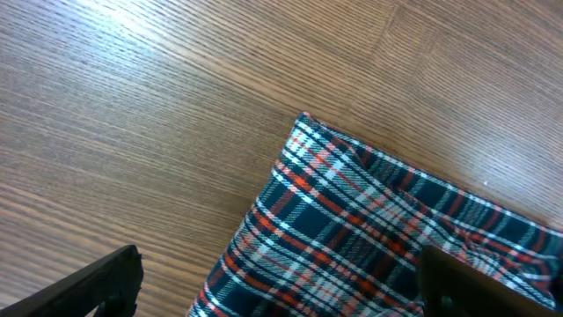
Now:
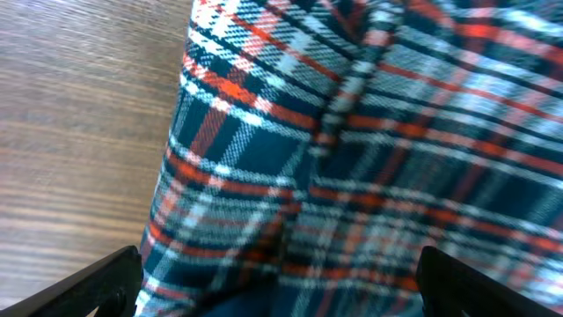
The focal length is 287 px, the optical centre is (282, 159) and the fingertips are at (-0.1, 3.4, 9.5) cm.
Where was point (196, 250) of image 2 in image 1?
[252, 280]
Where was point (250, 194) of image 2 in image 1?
[296, 246]
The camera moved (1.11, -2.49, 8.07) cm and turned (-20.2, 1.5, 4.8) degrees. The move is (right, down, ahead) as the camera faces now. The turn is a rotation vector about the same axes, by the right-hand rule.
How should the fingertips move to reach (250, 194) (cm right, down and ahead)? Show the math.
Same point in image 1: (296, 246)
Lens distortion: small
Without the rotation = (296, 246) rotated by (20.2, -1.5, -4.8) degrees = (291, 141)
Disparity in y = 141 - 194 = -53 px
Pixels from centre = 141 - 159 = -18 px
Depth = (focal length × move down - pixels from centre × move ahead) / disparity = (287 × (-2.49) - (-18) × 8.07) / (-53) = (-714.63 - (-145.26)) / (-53) = -569.37 / (-53) = 10.7 cm
Right of the camera = (x - centre x) × depth / focal length = (250 - 282) × 10.7 / 287 = -1.2 cm
Down from the camera = (y - centre y) × depth / focal length = (194 - 159) × 10.7 / 287 = 1.3 cm
From the fingertips = (right, down, depth) - fingertips = (-1.2, 1.3, 10.7) - (-0.1, 3.4, 9.5) = (-1.1, -2.1, 1.2) cm
Would closing now pinch that exact spot? no
